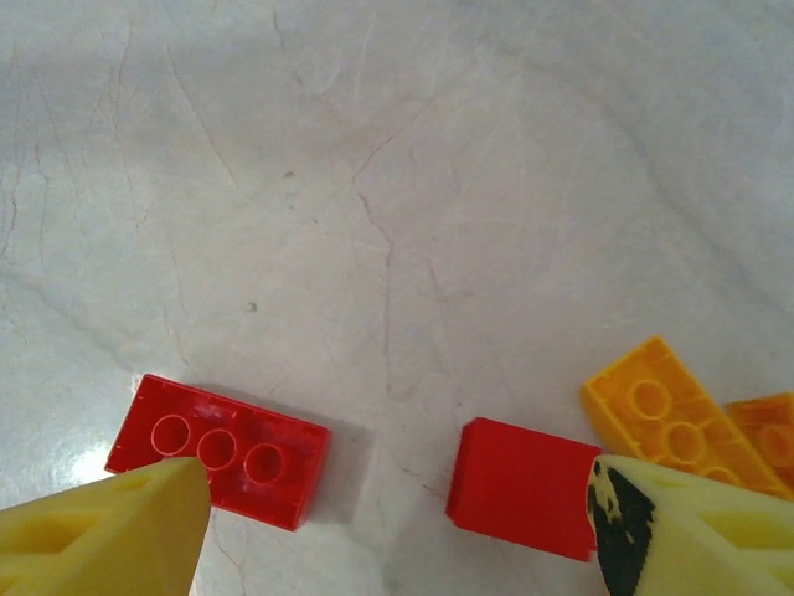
**Does the red rectangular plastic brick at x=263, y=458 lie on the left-hand or right-hand side of the gripper? Return JSON.**
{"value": "left"}

**What's the forward offset of the red rectangular plastic brick at x=263, y=458 from the fingertips along the tool axis? (in mm) Return JSON.**
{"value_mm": 47}

